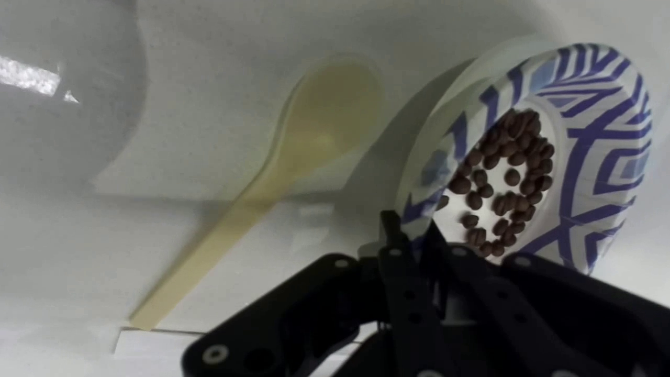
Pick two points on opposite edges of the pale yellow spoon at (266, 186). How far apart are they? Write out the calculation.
Actual size ≈ 15.3 cm
Edge pixels: (146, 329), (367, 67)
Size in the image = √((367 − 146)² + (329 − 67)²) = 343 px
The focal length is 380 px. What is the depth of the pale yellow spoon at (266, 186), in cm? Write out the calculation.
Depth = focal length × actual size ÷ size in the image = 380 × 15.3 ÷ 343 = 17.0 cm
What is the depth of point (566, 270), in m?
0.116
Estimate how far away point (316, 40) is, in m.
0.155
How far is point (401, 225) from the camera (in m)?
0.150
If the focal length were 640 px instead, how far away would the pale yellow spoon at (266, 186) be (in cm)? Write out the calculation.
Depth = focal length × actual size ÷ size in the image = 640 × 15.3 ÷ 343 = 28.5 cm
